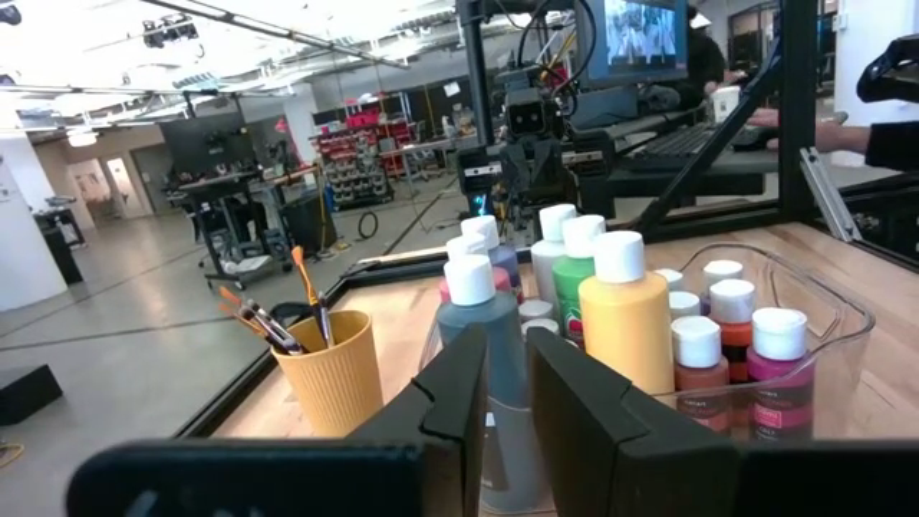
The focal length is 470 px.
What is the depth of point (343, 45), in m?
4.27
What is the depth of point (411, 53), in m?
4.35
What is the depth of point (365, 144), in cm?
415.5
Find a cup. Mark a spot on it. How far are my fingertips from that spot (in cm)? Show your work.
Where the fingertips would meet: at (506, 344), depth ≈ 11.0 cm
Cup: at (333, 374), depth ≈ 36.3 cm
Ahead = object depth − fingertip depth = 36.3 − 11.0 = 25.3 cm
Right of the fingertips ≈ -11.2 cm
Down from the fingertips ≈ 6.8 cm
Total distance = √(ahead² + right² + down²) = √(25.3² + (-11.2)² + 6.8²) = 28.5 cm
